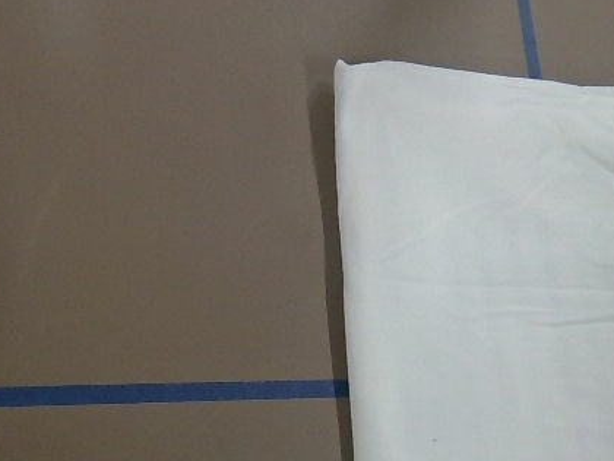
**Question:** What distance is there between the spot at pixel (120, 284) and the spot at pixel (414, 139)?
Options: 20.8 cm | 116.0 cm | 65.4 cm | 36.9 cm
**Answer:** 20.8 cm

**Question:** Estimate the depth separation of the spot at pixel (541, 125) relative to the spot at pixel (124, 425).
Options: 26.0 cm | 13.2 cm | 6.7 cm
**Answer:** 13.2 cm

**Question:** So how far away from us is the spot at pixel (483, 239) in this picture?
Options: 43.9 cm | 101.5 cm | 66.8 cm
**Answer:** 43.9 cm

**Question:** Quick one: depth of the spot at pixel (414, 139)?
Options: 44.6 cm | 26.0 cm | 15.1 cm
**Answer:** 44.6 cm

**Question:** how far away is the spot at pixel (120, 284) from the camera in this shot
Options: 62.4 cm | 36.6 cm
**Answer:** 36.6 cm

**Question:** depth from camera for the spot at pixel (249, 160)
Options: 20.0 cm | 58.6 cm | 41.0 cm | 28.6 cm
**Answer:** 41.0 cm

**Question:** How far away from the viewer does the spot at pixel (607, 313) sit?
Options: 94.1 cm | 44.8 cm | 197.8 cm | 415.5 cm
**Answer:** 44.8 cm

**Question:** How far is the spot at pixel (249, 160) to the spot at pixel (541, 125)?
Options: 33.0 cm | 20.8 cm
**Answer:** 20.8 cm

